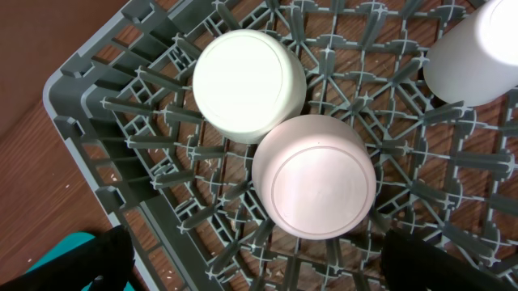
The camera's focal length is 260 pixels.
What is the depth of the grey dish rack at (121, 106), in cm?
27.3
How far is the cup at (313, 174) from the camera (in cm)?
22.5
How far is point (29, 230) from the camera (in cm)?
41.9
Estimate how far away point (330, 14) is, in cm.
31.3
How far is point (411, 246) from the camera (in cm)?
7.8
